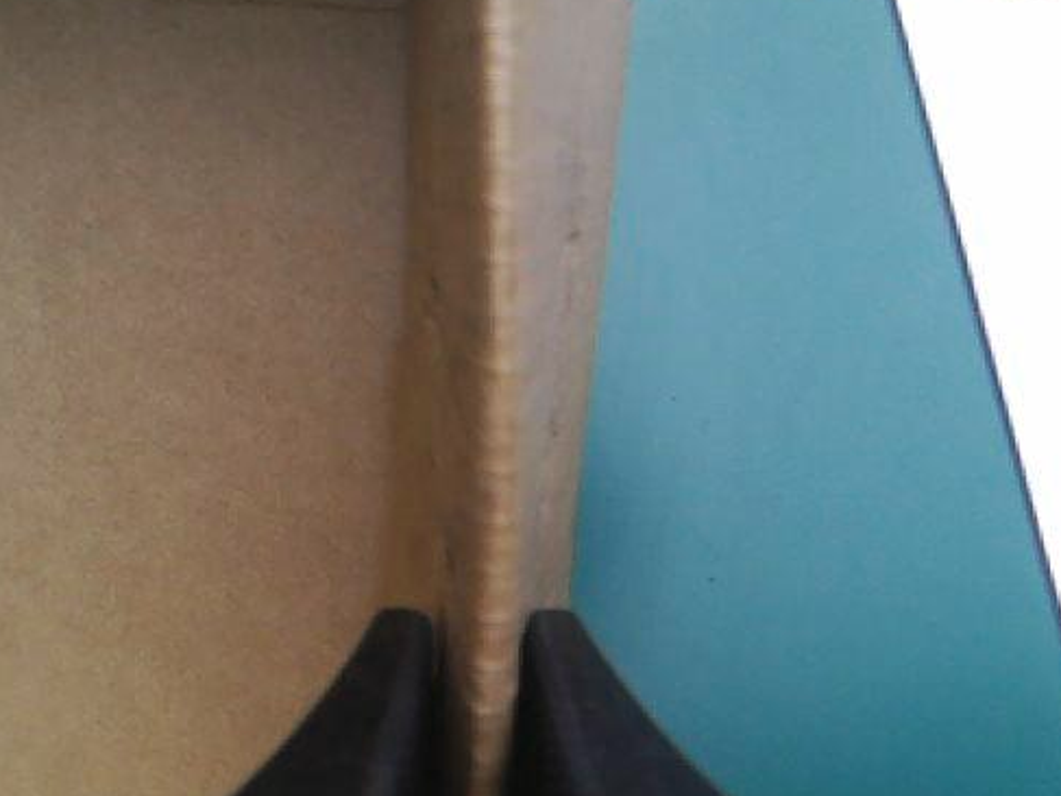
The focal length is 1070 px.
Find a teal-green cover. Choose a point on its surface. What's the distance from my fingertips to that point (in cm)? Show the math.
Where the fingertips would meet: pixel (475, 688), depth: about 12.2 cm
Teal-green cover: pixel (811, 581), depth: about 26.2 cm
Forward = object depth - fingertip depth = 26.2 - 12.2 = 14.0 cm
Right of the fingertips: about 8.3 cm
Down from the fingertips: about 1.1 cm
Straight-line distance = sqrt(forward^2 + right^2 + down^2) = sqrt(14.0^2 + 8.3^2 + 1.1^2) = 16.3 cm
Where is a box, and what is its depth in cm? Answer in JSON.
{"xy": [188, 247], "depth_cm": 18.4}
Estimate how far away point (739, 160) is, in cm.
25.9
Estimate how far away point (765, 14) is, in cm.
25.8
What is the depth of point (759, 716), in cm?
26.3
